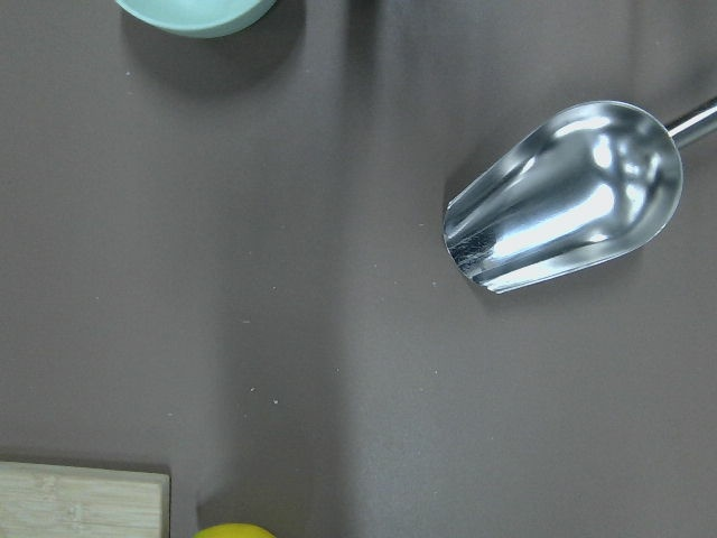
greater camera distance (pixel (679,173), pixel (67,355)): pixel (67,355)
camera-to-pixel (82,85) distance (m): 0.38
pixel (313,419) distance from viewpoint (m): 0.37
range to pixel (271,406) (m): 0.38
